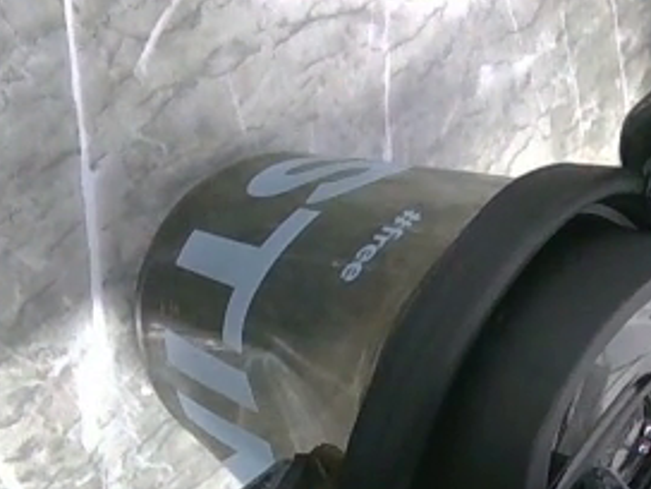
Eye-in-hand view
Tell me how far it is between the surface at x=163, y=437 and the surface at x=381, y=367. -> 10.6 cm
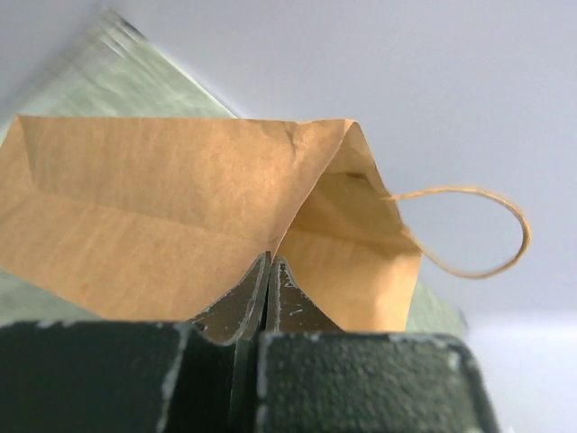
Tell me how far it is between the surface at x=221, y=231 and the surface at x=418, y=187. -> 62.2 cm
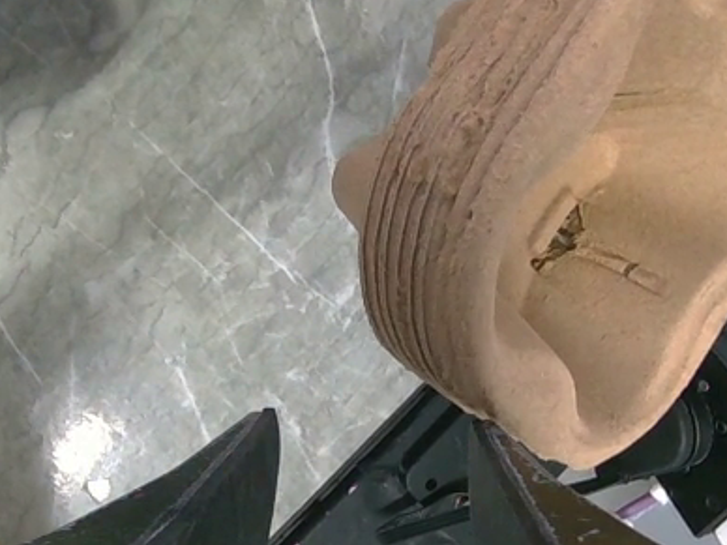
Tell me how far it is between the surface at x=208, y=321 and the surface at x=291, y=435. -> 6.3 cm
